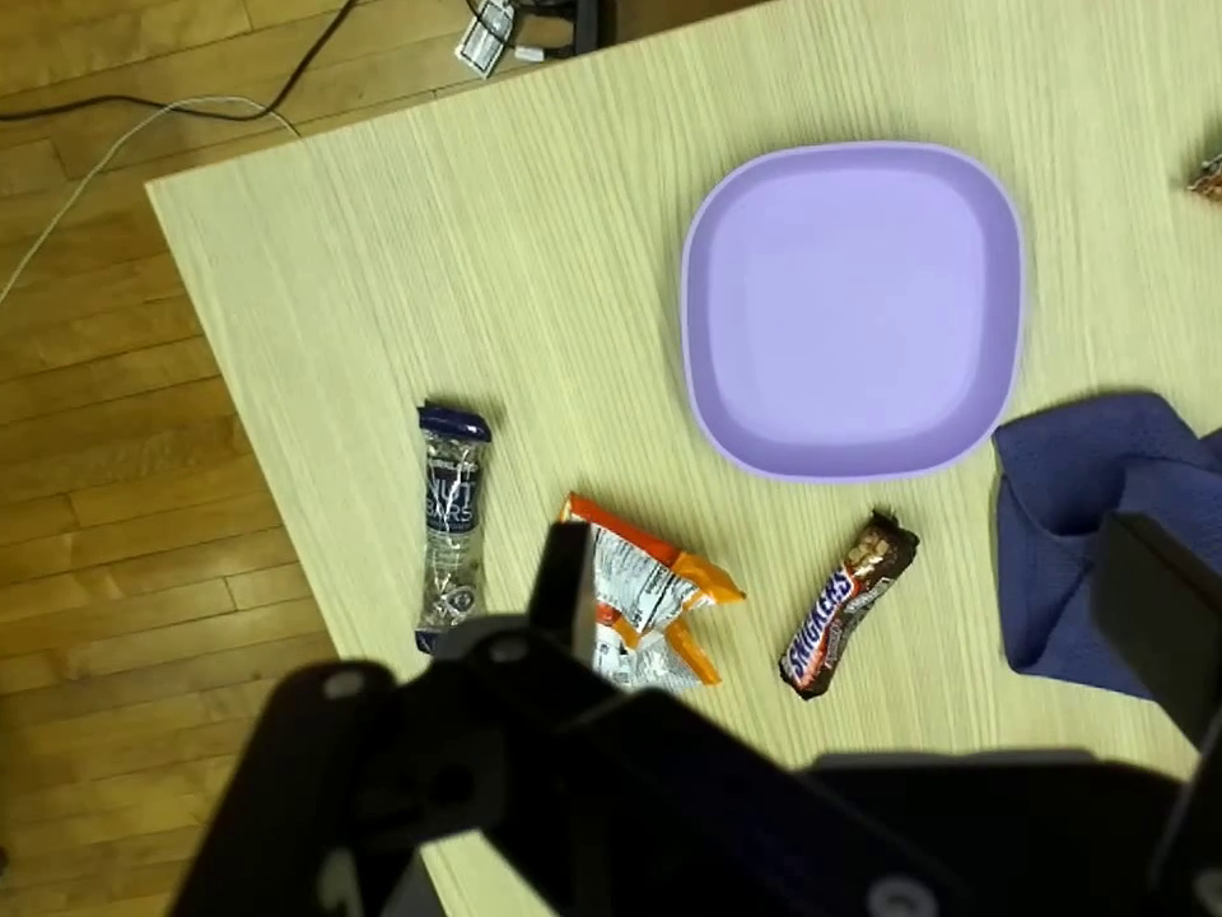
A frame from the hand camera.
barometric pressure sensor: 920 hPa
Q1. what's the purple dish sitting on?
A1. it's sitting on a light wood-grain table.

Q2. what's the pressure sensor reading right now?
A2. the barometric pressure sensor reads 920 hPa.

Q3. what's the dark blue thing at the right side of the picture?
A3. a folded cloth

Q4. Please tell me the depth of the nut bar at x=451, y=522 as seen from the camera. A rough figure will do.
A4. approx. 56 centimetres

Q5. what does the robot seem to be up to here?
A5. it looks like it's picking up snacks from the table, maybe to put them in the dish.

